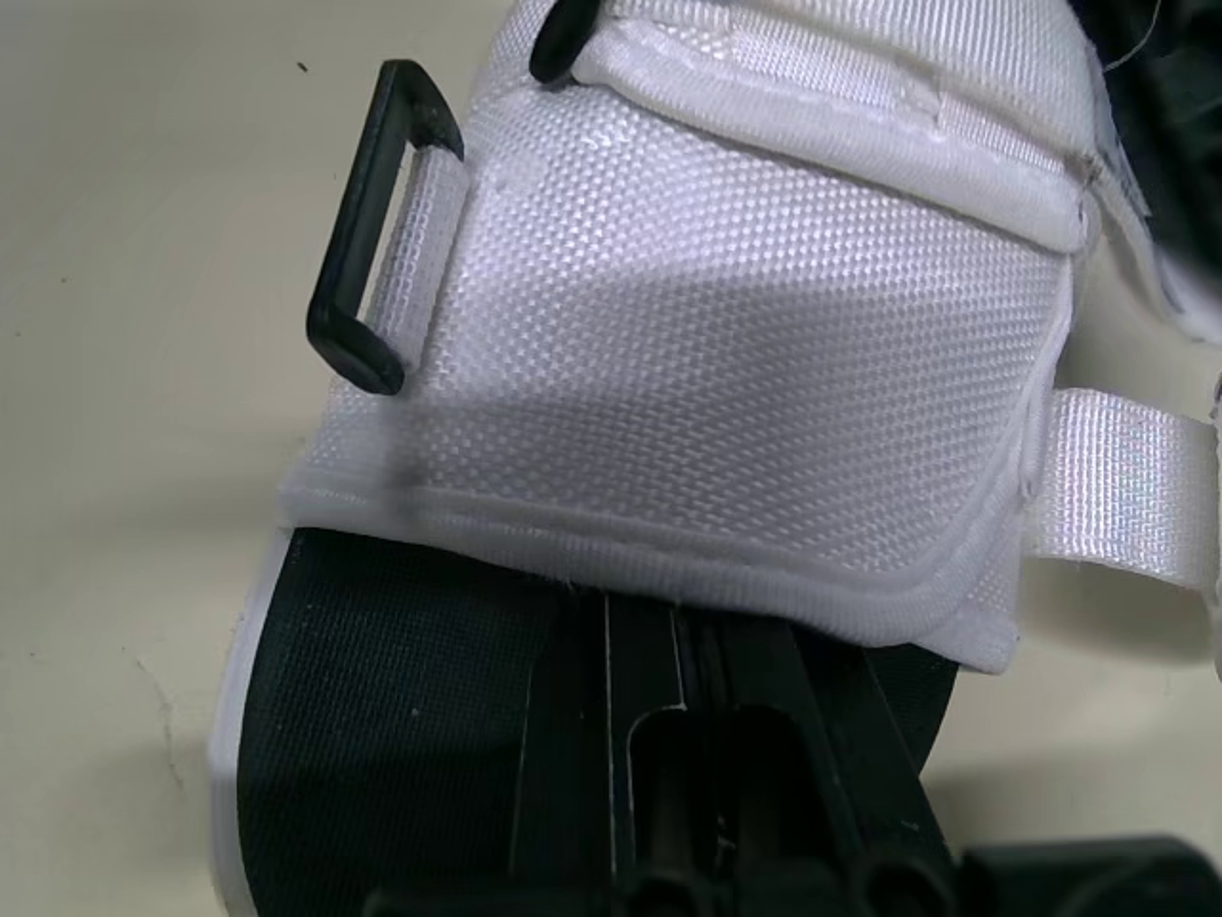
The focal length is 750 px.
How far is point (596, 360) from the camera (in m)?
0.07
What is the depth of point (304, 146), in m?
0.13
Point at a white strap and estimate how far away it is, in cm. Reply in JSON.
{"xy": [1127, 501], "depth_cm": 10.9}
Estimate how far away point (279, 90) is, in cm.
13.3
